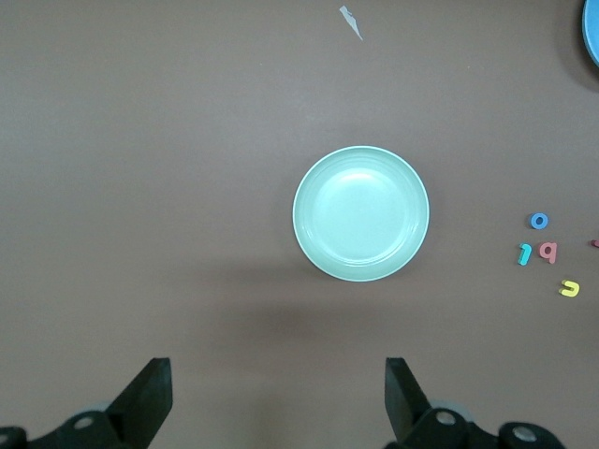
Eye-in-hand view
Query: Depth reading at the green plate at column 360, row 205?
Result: Around 539 mm
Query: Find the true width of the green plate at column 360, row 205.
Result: Around 197 mm
